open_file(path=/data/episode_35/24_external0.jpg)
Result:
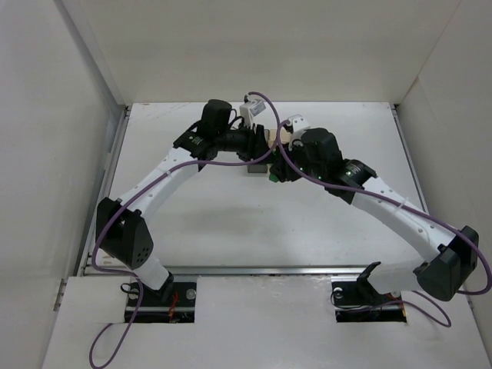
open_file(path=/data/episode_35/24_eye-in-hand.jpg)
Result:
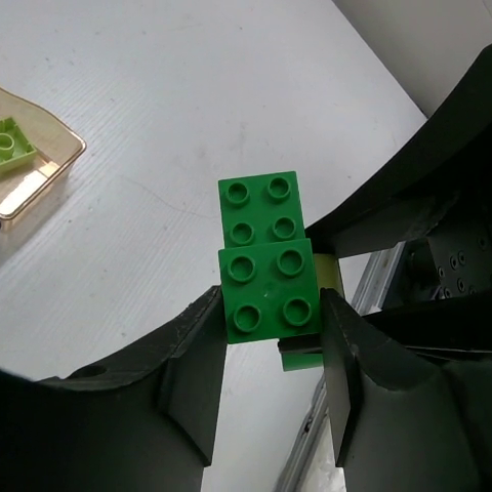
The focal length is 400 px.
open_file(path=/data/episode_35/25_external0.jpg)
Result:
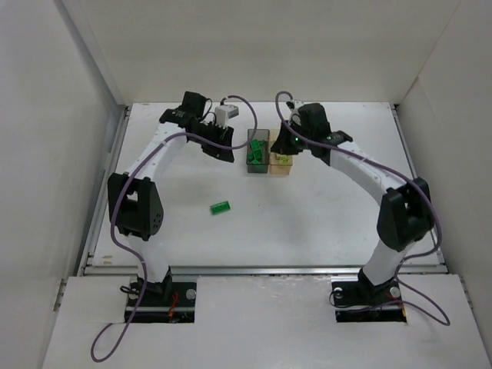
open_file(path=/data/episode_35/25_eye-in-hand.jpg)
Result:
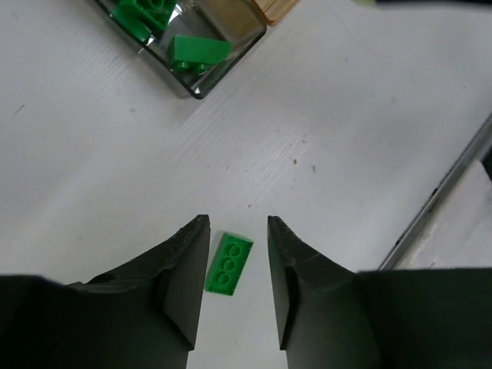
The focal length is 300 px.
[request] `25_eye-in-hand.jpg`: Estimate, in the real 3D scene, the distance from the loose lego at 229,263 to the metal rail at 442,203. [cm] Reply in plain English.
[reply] Roughly 33.8 cm in a straight line.
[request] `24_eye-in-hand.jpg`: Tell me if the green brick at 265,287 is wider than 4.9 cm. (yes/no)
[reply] no
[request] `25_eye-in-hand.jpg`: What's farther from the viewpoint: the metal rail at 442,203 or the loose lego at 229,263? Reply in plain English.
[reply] The metal rail, it's more distant.
